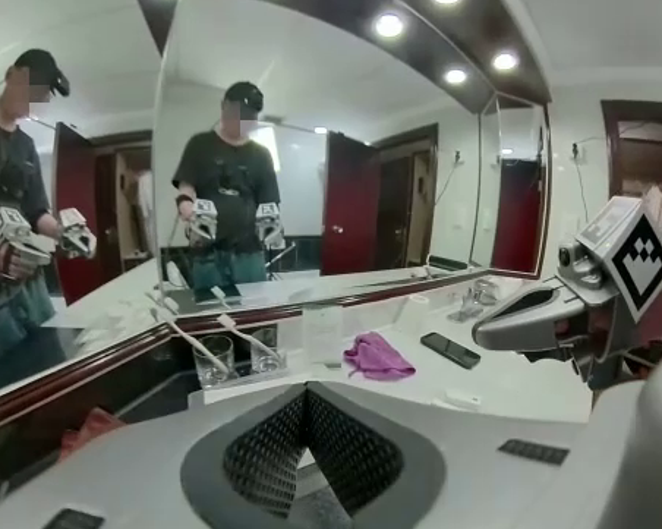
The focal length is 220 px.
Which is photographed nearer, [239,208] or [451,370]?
[451,370]

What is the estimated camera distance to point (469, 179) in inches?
56.86

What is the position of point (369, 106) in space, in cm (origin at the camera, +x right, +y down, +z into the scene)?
(37.4, -138.9, 172.1)

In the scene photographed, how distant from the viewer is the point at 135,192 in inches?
68.96

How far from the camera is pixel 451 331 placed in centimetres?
69.9

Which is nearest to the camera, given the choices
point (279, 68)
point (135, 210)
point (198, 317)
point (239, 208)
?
point (198, 317)

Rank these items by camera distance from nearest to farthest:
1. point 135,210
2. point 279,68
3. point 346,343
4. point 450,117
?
point 346,343 → point 279,68 → point 450,117 → point 135,210

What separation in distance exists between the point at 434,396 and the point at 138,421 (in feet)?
1.857

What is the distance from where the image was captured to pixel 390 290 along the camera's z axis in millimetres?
683

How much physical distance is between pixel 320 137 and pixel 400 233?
4.504 feet

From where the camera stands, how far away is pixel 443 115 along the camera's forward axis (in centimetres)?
149.8

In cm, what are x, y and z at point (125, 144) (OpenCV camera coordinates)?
(-191.1, -118.4, 141.2)

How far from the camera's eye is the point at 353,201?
6.768 feet

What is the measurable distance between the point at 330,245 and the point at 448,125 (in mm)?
1393

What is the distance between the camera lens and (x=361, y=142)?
1.979 metres

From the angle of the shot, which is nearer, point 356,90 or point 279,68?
point 279,68

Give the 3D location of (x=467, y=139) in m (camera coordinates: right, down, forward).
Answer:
(1.013, -0.896, 1.389)

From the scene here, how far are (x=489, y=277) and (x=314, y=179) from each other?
196.4 cm

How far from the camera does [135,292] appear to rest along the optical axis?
758 millimetres

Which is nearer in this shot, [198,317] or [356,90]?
[198,317]

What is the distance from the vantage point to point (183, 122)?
1.298 metres

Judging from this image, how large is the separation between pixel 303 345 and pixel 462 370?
405 millimetres

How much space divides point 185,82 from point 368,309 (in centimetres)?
199.9
